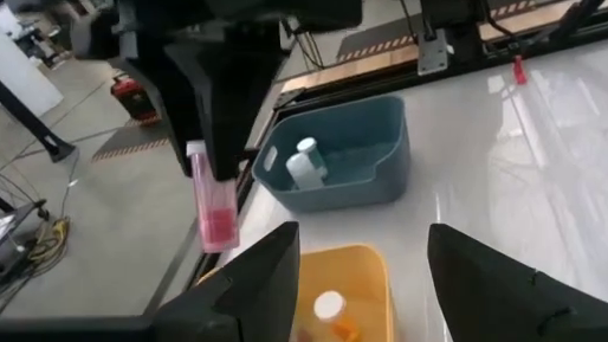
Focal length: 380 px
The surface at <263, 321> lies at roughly 71 millimeters from the camera.
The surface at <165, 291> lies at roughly 1948 millimeters from the camera.
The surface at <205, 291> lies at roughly 68 millimeters from the camera.
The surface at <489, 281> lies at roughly 71 millimeters from the camera.
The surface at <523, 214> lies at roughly 389 millimeters from the camera.
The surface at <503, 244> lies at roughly 375 millimeters from the camera.
